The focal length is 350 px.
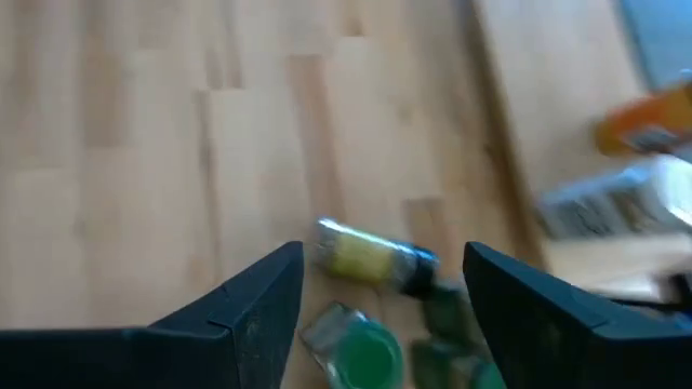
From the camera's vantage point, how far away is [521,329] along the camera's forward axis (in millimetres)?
76

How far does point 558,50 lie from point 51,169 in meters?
0.488

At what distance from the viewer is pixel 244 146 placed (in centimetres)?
31.1

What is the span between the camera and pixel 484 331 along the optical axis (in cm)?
9.2

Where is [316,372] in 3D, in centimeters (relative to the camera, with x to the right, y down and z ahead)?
(-2.9, 14.4, 28.5)

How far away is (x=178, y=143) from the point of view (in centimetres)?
29.6

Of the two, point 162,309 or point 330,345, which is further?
point 162,309

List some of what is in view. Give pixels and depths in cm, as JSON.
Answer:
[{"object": "yellow jar", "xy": [368, 257], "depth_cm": 27.3}]

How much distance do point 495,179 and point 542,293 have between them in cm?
32.6

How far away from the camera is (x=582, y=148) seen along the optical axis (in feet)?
1.159

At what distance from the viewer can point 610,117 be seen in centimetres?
35.1

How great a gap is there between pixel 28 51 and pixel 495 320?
0.384m

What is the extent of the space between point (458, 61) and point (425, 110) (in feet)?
0.266

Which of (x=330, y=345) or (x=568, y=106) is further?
(x=568, y=106)

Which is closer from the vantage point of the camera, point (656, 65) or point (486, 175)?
point (486, 175)

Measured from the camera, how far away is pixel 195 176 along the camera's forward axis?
0.294 m

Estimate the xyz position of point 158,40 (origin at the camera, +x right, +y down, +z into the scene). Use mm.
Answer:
(-173, -139, 310)

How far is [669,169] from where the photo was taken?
0.228m
